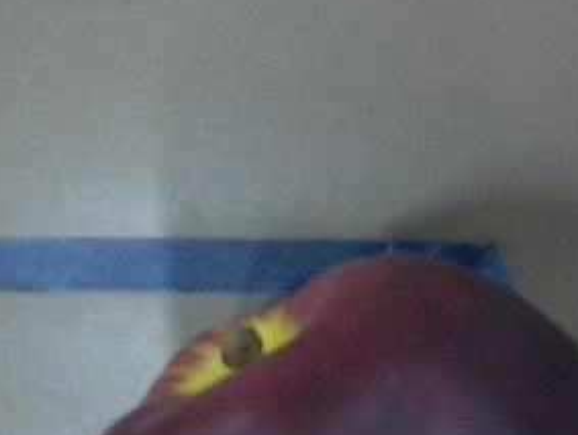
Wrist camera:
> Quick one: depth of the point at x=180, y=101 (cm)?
17.0 cm
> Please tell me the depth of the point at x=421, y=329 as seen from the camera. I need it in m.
0.121 m
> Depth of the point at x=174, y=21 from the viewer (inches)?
6.6 in
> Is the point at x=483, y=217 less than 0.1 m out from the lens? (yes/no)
no
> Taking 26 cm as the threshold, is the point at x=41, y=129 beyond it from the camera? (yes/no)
no
